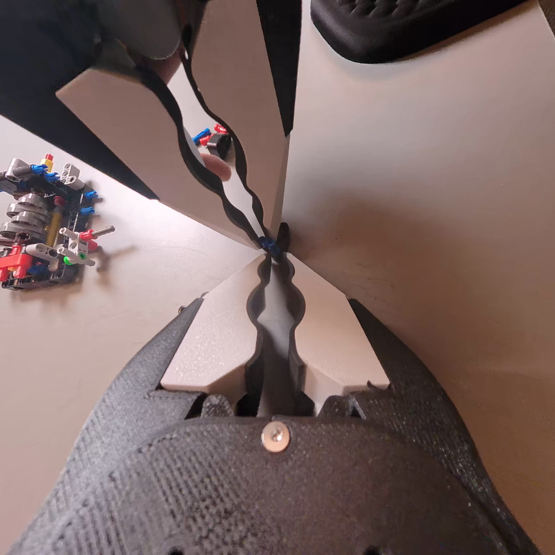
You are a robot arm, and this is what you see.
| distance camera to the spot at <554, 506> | 10 cm |
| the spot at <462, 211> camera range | 14 cm |
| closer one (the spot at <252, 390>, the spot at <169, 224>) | the spot at <252, 390> |
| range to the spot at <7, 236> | 17 cm |
